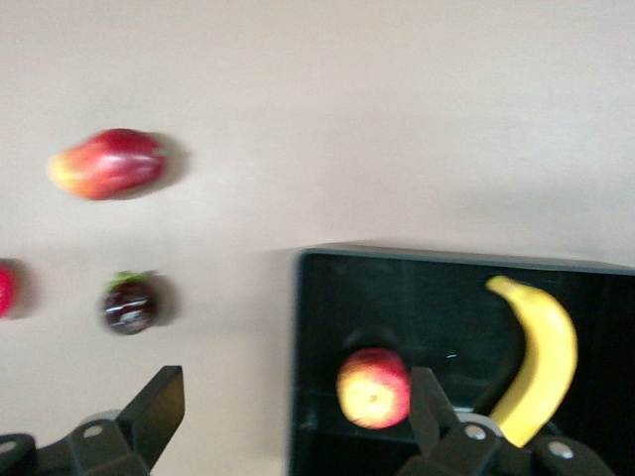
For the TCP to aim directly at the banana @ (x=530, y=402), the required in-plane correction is 8.5 in right and 4.4 in down.
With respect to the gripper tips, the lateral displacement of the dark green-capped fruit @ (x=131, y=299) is 7.4 in left.
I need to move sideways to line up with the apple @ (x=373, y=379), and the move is 2.4 in right.
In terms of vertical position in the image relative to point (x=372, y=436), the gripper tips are further up.
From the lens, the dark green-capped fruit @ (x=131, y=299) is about 15.7 in away.
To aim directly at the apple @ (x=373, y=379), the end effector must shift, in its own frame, down.
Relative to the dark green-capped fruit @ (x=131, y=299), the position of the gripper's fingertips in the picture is lower.
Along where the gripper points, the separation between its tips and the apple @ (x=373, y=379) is 7.6 in.
